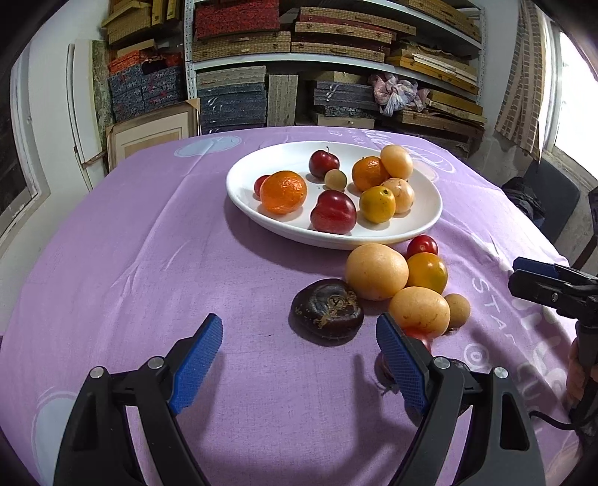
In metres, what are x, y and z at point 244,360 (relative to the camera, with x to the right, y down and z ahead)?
(-0.036, 0.069, 0.136)

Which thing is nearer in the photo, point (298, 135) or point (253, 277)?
point (253, 277)

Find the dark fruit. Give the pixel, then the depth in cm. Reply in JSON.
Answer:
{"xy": [327, 309], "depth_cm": 14.2}

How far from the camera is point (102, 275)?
0.178m

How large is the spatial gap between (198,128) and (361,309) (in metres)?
1.313

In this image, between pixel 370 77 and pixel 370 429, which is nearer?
pixel 370 429

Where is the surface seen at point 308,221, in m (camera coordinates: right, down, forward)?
(0.008, -0.034, 0.231)

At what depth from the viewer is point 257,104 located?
1.088m

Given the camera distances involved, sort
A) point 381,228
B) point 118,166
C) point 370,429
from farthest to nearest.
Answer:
point 118,166 → point 381,228 → point 370,429

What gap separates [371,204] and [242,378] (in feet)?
0.604

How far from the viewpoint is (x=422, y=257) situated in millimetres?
162

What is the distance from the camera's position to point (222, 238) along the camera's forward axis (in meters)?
0.222

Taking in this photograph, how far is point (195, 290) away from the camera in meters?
0.175

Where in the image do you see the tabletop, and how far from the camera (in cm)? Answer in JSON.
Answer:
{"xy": [131, 262], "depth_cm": 19.4}

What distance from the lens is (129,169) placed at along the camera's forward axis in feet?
1.329

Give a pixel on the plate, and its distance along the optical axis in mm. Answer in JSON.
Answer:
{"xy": [430, 221], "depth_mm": 193}

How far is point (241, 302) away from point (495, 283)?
10.10 inches

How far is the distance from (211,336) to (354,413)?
95 millimetres

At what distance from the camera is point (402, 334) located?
3.61 inches

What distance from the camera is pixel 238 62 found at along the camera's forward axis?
88.1 centimetres
